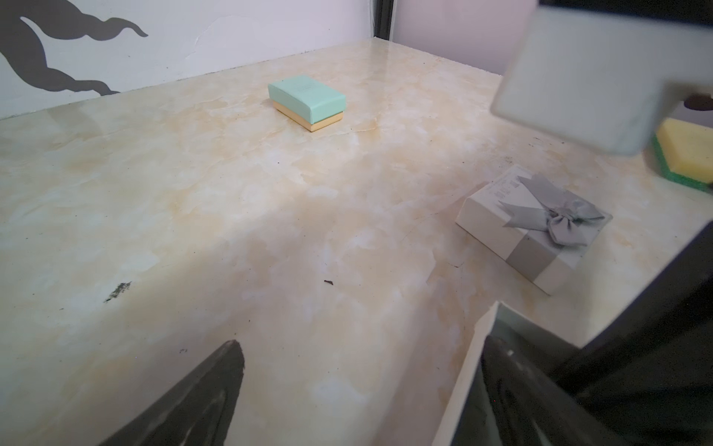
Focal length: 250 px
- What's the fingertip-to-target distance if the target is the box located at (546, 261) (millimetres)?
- About 135 mm
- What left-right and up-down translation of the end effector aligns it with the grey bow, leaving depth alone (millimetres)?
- 152 mm right, then 8 mm up
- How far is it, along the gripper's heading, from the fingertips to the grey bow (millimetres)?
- About 100 mm
